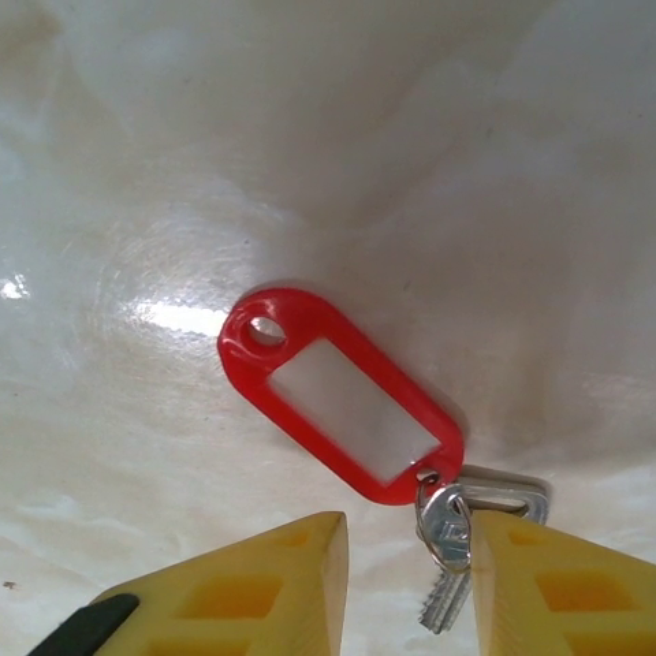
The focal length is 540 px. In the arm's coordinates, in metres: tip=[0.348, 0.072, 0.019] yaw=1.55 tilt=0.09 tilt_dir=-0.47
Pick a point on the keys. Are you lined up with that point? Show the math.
Keys: pixel (339, 403)
Going straight down, the gripper lands at: (412, 492)
Error right in the image ≈ -0.012 m
Error up in the image ≈ 0.021 m
Image right, in the arm's axes = (cos(yaw), sin(yaw)) = (cos(1.55), sin(1.55)) = (0.021, 1.000)
Image up, in the arm's axes = (-sin(yaw), cos(yaw)) = (-1.000, 0.021)
Move = error right * image right + error up * image up = -0.012 * (0.021, 1.000) + 0.021 * (-1.000, 0.021) = (-0.021, -0.012) m
Target = tip + move = (0.348, 0.072) + (-0.021, -0.012) = (0.327, 0.060) m
Distance to move = sqrt((-0.021)^2 + (-0.012)^2) = 0.024 m
Lined up (within 0.02 m)? 0.024 >= 0.02, so no
